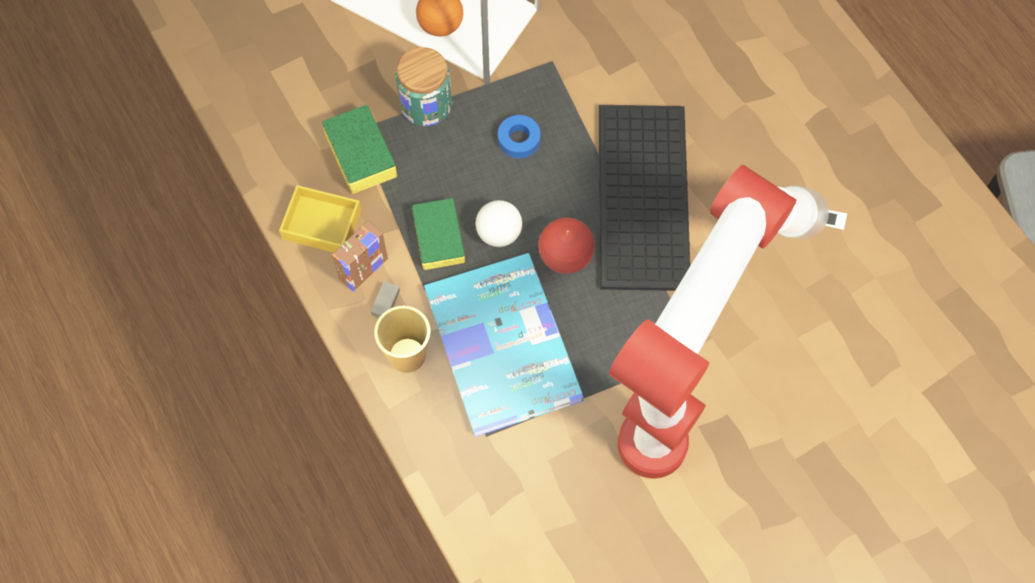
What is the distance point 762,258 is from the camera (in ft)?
6.413

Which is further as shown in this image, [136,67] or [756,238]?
[136,67]

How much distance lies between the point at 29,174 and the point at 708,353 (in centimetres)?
168.1

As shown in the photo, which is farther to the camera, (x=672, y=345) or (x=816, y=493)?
(x=816, y=493)

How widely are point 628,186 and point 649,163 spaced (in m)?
0.050

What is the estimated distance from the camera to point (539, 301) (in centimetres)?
190.7

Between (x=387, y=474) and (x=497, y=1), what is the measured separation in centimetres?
98.5

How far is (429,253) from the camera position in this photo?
1.924m

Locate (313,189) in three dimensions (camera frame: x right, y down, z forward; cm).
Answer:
(-30.3, -15.2, 199.7)

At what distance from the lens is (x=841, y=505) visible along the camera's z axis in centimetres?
181.2

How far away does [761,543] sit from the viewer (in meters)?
1.791

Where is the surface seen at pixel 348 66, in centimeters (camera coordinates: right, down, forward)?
(-26.2, -34.9, 208.1)

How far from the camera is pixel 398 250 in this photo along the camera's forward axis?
1.958 m

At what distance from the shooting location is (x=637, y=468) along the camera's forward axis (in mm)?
1799

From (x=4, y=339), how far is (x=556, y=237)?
1401 mm

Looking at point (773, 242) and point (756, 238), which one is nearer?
point (756, 238)

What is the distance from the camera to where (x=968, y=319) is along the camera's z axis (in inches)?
75.51
